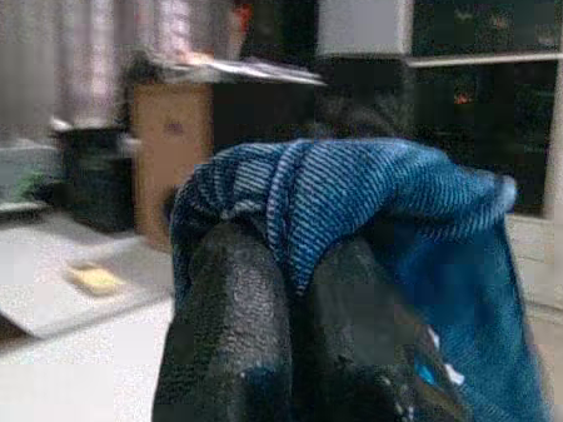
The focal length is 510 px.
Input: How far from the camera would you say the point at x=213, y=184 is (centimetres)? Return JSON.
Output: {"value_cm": 8.9}
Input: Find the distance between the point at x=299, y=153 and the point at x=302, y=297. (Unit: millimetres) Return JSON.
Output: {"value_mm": 25}
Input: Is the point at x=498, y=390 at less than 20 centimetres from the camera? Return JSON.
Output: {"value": true}
